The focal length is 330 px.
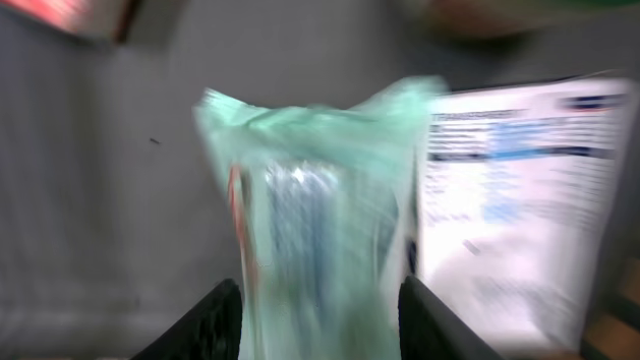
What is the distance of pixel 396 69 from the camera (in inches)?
4.95

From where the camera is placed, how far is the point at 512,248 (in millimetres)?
141

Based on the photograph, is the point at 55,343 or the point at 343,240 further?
the point at 55,343

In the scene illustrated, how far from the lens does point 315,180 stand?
13.0cm

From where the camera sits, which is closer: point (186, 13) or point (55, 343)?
point (186, 13)

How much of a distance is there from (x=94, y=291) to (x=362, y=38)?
0.549ft

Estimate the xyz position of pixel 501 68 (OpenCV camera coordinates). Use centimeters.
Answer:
(6.8, -4.2, 12.3)

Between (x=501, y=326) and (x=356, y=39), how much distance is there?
0.467 ft

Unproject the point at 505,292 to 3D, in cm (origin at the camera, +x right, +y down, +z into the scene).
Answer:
(8.3, 5.1, 14.7)

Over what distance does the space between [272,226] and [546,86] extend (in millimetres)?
120

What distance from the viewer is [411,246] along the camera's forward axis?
0.14 metres

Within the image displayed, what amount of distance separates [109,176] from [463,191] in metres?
0.15

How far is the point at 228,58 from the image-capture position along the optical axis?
126mm

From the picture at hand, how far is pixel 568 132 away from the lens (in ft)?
0.42

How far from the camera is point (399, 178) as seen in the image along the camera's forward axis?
0.13 m

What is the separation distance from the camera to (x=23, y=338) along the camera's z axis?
0.17m

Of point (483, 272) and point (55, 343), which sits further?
point (55, 343)

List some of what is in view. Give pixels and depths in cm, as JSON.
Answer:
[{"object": "pale green packet", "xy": [312, 189], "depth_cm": 13.0}]
